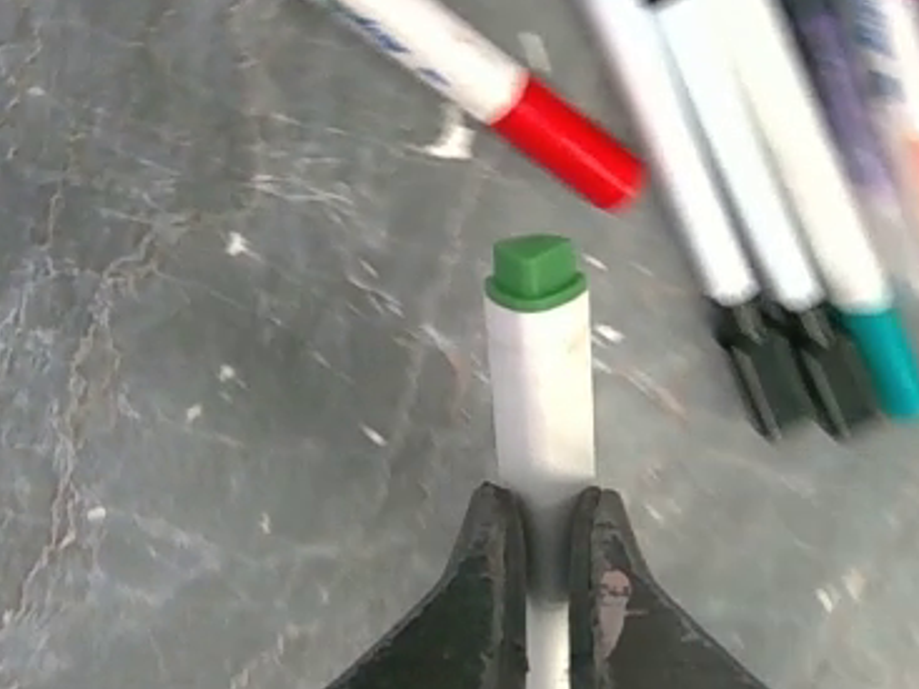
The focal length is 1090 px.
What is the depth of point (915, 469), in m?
0.255
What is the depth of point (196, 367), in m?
0.214
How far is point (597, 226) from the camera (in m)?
0.220
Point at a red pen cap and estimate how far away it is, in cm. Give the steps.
Pixel: (547, 129)
Endpoints: (513, 103), (633, 193)
Span in pixels = √((633 - 513)² + (193 - 103)²) = 150 px
Actual span ≈ 2.9 cm
Depth = focal length · actual span / span in pixels = 1090 · 2.9 / 150 = 21.1 cm
